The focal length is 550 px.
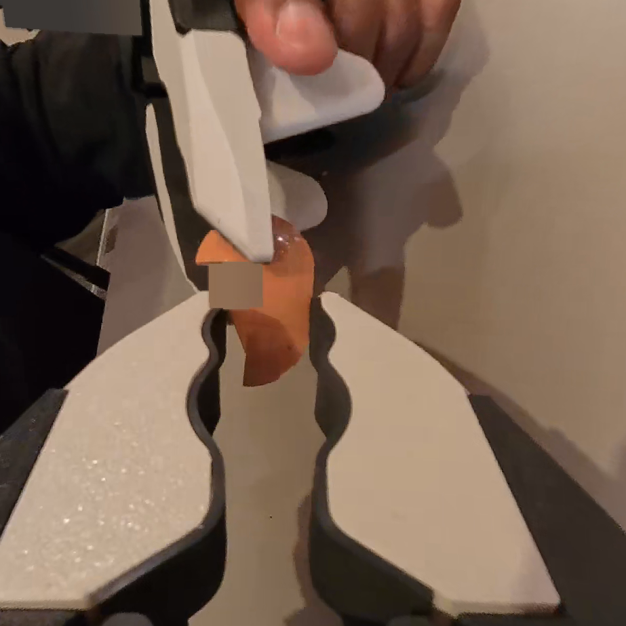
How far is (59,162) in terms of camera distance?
0.374 meters

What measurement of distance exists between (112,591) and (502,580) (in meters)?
0.046

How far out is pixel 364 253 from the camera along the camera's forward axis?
22.5 centimetres

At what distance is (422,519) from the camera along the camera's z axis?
7.3cm

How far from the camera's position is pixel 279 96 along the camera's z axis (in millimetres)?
144

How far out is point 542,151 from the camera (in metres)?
0.195

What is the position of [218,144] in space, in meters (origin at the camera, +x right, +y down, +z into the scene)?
(-0.024, -0.040, 0.131)

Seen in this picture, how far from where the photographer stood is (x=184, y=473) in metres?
0.076

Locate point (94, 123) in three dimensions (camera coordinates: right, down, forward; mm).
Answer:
(-140, -119, 339)

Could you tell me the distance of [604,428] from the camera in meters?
0.147

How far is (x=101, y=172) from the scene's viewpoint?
0.370 m

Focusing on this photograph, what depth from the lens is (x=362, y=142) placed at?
0.254m

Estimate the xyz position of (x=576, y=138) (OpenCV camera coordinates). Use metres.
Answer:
(0.084, -0.056, 0.189)
